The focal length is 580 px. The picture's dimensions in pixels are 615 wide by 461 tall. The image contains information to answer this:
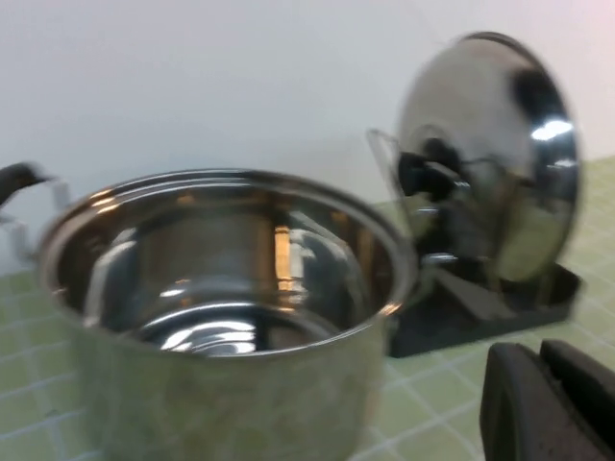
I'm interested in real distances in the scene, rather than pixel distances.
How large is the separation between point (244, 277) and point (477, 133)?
228 millimetres

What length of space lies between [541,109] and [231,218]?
0.839 feet

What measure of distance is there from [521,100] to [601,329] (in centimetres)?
26.3

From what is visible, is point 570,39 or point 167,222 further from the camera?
point 570,39

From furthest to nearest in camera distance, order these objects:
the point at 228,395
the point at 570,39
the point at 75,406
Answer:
the point at 570,39 > the point at 75,406 > the point at 228,395

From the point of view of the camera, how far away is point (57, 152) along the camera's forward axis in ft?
1.679

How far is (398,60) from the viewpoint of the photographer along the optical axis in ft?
2.009

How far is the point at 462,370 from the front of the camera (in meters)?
0.492

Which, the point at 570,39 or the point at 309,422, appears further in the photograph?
the point at 570,39

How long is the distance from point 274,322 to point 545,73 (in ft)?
0.953

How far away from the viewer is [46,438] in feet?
1.320

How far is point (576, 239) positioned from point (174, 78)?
1.691 ft

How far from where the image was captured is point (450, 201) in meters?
0.484

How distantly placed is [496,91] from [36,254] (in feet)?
1.122

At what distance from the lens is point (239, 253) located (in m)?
0.506

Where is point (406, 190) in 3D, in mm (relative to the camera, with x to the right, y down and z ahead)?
(94, -44, 532)

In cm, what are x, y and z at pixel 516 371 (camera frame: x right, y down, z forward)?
(3.5, 2.2, 9.6)

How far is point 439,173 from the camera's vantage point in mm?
486

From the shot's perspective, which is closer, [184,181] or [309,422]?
[309,422]

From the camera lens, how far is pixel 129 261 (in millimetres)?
459

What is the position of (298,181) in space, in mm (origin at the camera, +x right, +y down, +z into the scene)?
(-5, -47, 479)

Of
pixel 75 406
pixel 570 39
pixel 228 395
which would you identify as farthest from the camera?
pixel 570 39

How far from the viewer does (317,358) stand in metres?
0.314
